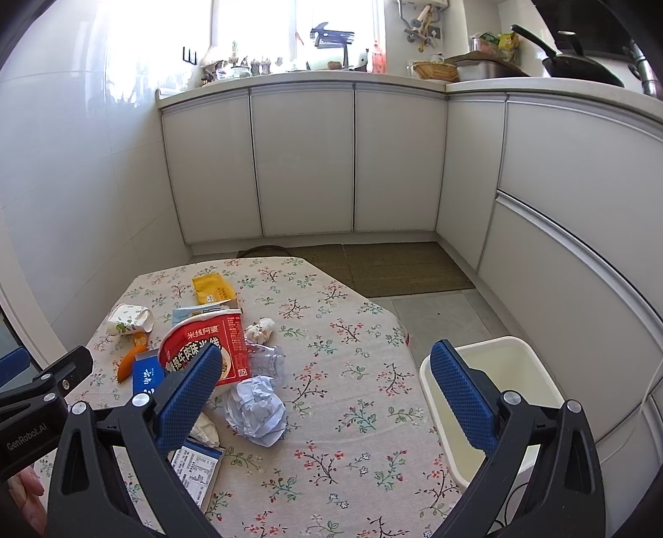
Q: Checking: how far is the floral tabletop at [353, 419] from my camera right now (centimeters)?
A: about 27.4 cm
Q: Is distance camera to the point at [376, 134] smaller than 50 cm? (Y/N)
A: N
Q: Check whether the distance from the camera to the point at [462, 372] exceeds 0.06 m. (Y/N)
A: Y
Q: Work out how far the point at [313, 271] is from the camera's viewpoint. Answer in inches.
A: about 21.9 in
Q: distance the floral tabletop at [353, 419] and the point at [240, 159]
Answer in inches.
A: about 38.6 in
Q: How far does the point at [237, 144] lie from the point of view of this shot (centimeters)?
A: about 88.7 cm
